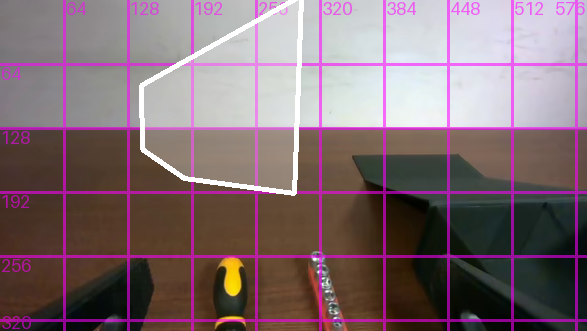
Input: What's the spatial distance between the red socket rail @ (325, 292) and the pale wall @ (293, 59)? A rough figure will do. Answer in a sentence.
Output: The straight-line distance between the red socket rail @ (325, 292) and the pale wall @ (293, 59) is 442 mm.
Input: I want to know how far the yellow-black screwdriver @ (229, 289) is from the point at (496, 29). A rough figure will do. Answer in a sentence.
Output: Going straight from the yellow-black screwdriver @ (229, 289) to the point at (496, 29) covers 664 mm.
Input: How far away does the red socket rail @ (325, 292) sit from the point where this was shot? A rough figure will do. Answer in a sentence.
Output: Measured from the camera, the red socket rail @ (325, 292) is 265 mm away.
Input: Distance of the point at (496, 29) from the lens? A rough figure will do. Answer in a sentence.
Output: The range from the camera to the point at (496, 29) is 573 mm.
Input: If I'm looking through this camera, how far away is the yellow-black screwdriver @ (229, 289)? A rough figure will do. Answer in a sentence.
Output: Along the camera's viewing axis, the yellow-black screwdriver @ (229, 289) is 256 mm out.
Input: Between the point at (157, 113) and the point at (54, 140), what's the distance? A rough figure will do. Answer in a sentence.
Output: The straight-line distance between the point at (157, 113) and the point at (54, 140) is 184 mm.
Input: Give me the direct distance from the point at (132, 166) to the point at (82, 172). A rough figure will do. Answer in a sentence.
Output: The 3D distance between the point at (132, 166) and the point at (82, 172) comes to 69 mm.
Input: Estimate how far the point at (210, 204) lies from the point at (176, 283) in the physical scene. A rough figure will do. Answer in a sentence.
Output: In the real scene, the point at (176, 283) and the point at (210, 204) are separated by 130 mm, point to point.
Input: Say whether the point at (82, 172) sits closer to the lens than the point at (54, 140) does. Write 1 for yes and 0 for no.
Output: 1
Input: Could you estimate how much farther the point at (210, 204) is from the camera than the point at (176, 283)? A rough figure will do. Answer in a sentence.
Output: Depth-wise, the point at (210, 204) exceeds the point at (176, 283) by 112 mm.
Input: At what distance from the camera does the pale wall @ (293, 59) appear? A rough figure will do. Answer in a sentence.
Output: From where the picture was taken, the pale wall @ (293, 59) is about 571 mm away.
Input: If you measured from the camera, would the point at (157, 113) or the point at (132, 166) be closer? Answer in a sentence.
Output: Comparing the point at (157, 113) with the point at (132, 166), the nearer to the camera is the point at (132, 166).
